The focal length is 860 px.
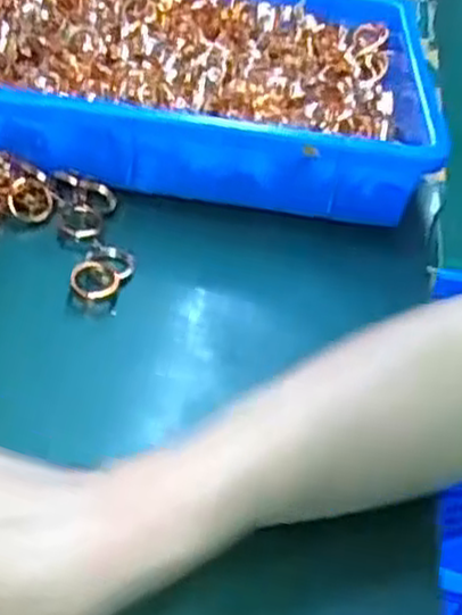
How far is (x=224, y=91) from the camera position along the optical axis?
0.597 metres

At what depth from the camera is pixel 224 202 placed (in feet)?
1.795

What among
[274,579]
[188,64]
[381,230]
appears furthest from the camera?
[188,64]

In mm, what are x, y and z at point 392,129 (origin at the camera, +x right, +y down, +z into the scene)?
(105, -117, 582)

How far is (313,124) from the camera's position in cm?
54.0

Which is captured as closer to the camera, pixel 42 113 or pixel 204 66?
pixel 42 113

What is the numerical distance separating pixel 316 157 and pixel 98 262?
0.463 ft

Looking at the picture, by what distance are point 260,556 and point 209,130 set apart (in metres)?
0.258

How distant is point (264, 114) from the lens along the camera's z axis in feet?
1.911

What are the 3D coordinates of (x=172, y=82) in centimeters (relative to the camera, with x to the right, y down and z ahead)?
(-4.0, -15.2, 58.4)

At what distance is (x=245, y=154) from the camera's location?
0.514m

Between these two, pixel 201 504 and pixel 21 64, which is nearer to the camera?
pixel 201 504

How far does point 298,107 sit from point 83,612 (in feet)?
1.260

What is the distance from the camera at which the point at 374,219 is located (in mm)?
548

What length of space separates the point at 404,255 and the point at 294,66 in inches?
6.59

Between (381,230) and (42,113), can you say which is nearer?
(42,113)

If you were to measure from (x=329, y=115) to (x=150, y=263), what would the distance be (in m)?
0.154

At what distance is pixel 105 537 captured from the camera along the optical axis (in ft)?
0.936

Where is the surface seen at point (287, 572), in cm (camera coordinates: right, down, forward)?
(2.2, 10.3, 33.4)

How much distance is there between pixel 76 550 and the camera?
0.284 metres

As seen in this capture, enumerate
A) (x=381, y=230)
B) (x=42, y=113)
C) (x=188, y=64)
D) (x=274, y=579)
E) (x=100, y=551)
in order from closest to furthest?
1. (x=100, y=551)
2. (x=274, y=579)
3. (x=42, y=113)
4. (x=381, y=230)
5. (x=188, y=64)

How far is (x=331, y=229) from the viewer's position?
0.549 meters
